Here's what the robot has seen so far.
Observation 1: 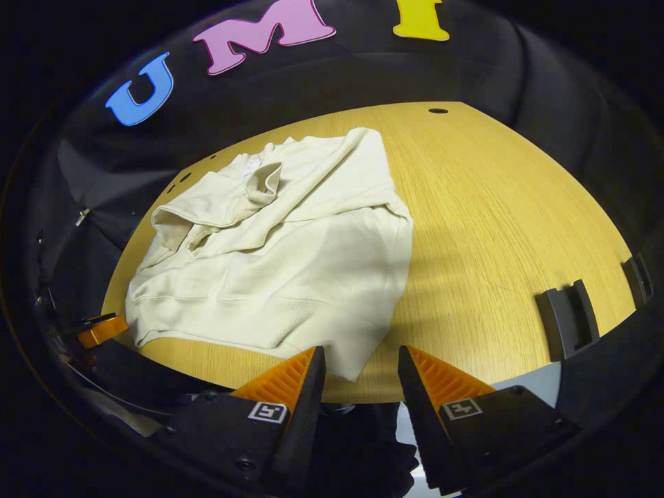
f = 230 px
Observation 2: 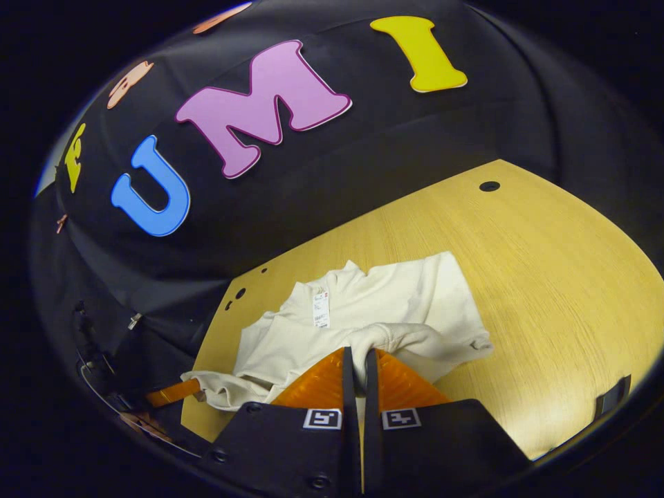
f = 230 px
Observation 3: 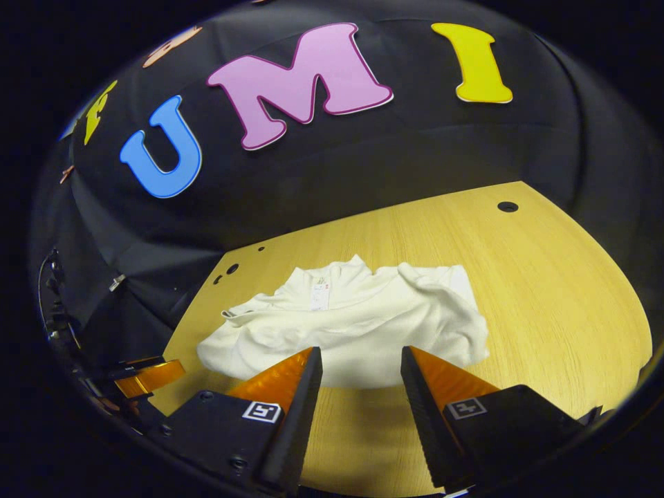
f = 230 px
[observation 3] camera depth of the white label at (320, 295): 43.0 centimeters
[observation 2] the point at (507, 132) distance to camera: 42.1 centimeters
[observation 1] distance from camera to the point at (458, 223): 20.2 centimeters
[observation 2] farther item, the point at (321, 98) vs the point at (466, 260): the point at (321, 98)
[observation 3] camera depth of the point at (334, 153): 48.6 centimeters
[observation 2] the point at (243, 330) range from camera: 50.9 centimeters
